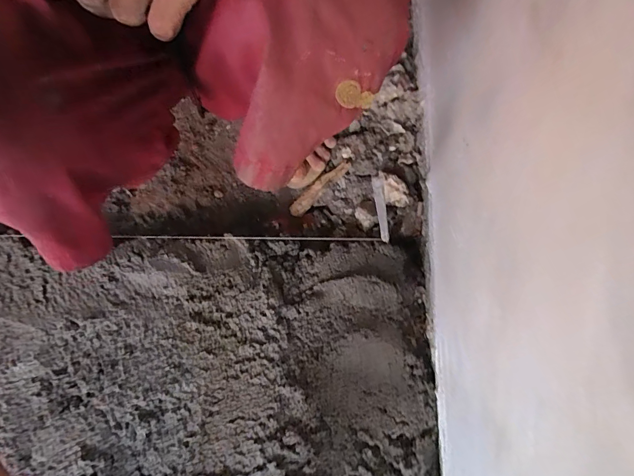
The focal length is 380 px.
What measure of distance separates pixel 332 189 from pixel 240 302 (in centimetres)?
21.7

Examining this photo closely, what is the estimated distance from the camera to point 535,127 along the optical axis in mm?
233

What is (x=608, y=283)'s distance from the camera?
0.18 metres

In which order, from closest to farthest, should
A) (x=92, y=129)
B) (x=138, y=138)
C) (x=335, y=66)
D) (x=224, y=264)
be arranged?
(x=335, y=66) → (x=92, y=129) → (x=138, y=138) → (x=224, y=264)

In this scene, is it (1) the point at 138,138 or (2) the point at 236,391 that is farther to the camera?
(2) the point at 236,391

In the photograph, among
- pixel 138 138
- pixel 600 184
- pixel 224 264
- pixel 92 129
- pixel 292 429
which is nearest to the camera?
pixel 600 184

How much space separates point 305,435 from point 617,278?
397 millimetres

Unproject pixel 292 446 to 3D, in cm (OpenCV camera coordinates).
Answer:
(-3.0, 25.4, 46.2)

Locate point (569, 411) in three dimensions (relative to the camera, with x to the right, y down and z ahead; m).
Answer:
(0.138, 0.095, 0.208)

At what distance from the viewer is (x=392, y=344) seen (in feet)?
1.62

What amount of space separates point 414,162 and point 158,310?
1.390 ft

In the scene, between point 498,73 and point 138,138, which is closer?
point 498,73

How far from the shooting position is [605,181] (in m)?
0.18

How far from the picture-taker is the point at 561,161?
8.26 inches

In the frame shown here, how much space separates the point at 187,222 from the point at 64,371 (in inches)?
10.02

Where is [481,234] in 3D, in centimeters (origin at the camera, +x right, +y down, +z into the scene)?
(14.1, -0.3, 32.4)

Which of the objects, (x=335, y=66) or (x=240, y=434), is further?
(x=240, y=434)

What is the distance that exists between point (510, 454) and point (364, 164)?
40.4 cm

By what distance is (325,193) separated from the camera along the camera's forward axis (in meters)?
0.58

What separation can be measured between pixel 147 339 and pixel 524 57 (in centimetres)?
50.6

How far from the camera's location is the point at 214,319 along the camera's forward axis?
0.51 meters

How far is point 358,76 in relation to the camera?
0.725 ft

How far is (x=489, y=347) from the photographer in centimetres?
30.9
